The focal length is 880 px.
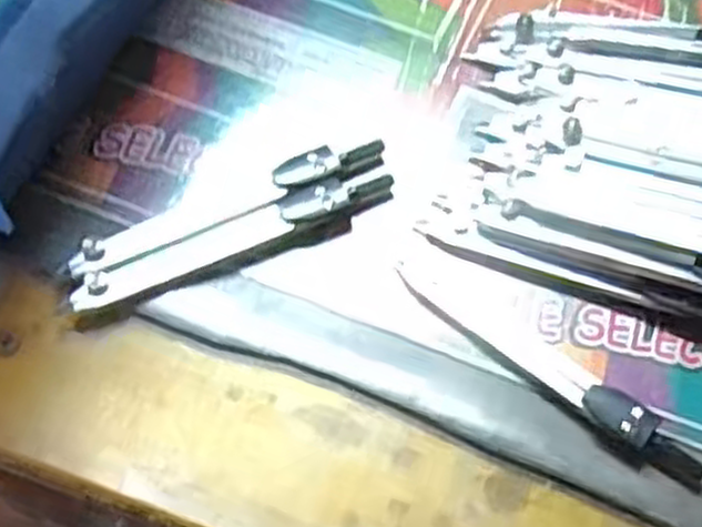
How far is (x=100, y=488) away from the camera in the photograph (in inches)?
10.11

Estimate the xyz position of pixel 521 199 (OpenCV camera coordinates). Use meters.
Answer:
(0.057, -0.021, 0.292)

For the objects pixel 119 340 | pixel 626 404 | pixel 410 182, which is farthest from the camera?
pixel 410 182

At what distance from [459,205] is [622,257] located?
57 mm

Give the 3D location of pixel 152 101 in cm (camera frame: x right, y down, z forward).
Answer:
(-7.2, -5.8, 33.3)

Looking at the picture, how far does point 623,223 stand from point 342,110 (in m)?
0.11

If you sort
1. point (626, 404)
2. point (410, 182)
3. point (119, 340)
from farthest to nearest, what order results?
point (410, 182) > point (119, 340) > point (626, 404)

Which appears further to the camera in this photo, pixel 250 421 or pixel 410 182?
pixel 410 182

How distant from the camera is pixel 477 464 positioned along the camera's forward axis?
26.0 centimetres

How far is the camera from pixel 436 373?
0.892 feet

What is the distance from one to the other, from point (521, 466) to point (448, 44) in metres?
0.17

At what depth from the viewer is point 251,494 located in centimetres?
25.5

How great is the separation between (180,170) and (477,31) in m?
0.13

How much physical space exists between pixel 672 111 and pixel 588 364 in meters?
0.09

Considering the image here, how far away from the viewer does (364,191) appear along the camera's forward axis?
0.997ft

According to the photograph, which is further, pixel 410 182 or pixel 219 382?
pixel 410 182

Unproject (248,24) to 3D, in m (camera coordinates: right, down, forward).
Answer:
(-0.038, -0.090, 0.352)

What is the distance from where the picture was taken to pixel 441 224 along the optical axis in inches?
11.80

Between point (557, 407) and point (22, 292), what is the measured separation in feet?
0.57

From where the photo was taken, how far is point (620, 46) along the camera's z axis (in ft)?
1.06

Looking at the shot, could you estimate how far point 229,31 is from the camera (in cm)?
34.9

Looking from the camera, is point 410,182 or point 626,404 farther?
point 410,182

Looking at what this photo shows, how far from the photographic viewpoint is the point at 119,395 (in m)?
0.27
